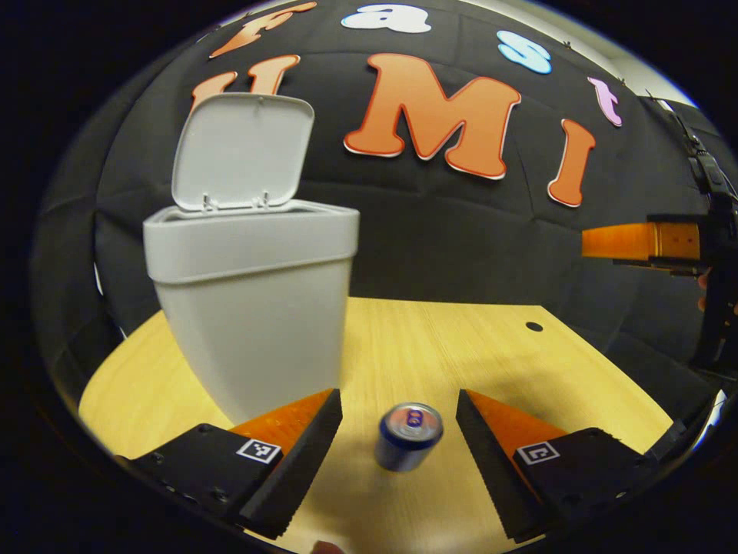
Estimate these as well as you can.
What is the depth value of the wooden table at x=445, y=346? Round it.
Roughly 49 centimeters from the viewpoint.
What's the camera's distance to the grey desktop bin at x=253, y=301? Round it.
The depth is 19 centimeters.
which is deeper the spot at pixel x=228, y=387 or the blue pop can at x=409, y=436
The spot at pixel x=228, y=387 is farther.
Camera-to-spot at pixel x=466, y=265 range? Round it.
That's 59 centimeters.
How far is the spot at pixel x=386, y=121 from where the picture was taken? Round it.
Its depth is about 41 centimeters.
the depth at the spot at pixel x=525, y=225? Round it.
53 centimeters or so.
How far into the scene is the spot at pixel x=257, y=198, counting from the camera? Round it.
About 34 centimeters.
